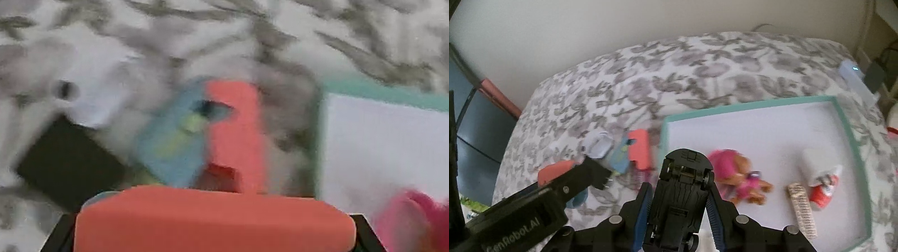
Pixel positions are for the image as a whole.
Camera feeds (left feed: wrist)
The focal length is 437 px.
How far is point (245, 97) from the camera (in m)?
0.255
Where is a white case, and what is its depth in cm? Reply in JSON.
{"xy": [97, 93], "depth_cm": 25.6}
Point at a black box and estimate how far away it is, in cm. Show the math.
Position in the image: (68, 165)
Edge pixels: (49, 200), (97, 140)
Apparent span = √((97 − 49)² + (200 − 140)²) = 77 px
Real span ≈ 3.9 cm
Distance from the camera = focal length × real span ÷ apparent span = 437 × 3.9 ÷ 77 = 22.1 cm
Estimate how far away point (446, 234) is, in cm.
20.5
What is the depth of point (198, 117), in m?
0.249
